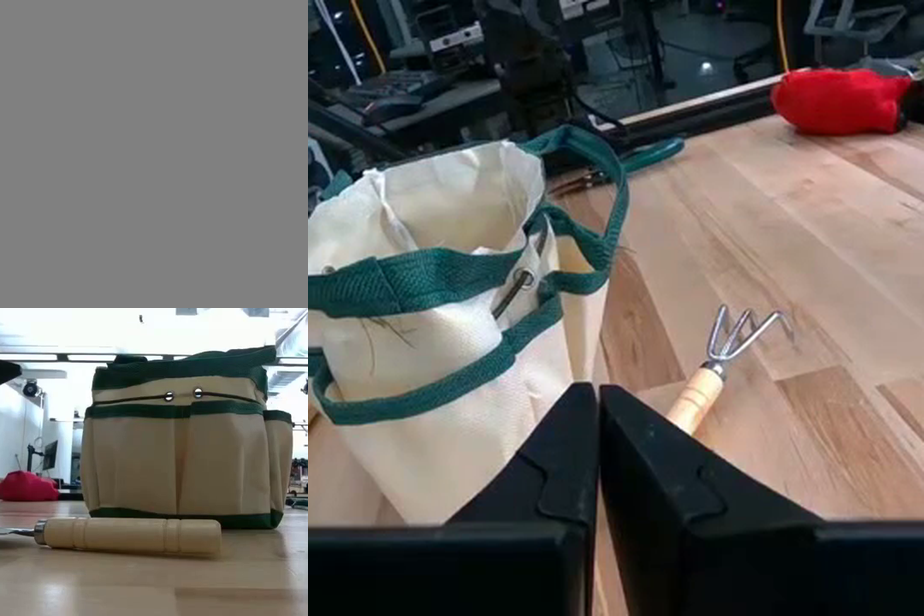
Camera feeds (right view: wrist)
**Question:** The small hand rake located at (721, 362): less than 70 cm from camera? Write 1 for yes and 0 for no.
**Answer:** 1

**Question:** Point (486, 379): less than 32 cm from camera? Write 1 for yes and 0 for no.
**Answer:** 1

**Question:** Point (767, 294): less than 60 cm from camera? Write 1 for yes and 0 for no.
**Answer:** 1

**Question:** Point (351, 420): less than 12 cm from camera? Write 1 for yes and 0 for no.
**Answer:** 0

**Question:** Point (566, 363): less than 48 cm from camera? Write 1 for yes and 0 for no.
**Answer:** 1

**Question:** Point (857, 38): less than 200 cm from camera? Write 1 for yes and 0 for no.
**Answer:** 0

